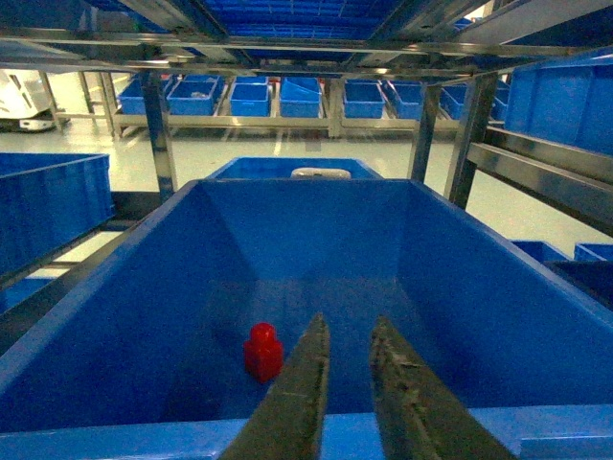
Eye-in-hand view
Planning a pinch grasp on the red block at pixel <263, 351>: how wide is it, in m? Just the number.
0.043

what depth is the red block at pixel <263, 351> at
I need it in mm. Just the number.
395

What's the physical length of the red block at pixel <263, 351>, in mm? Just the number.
64

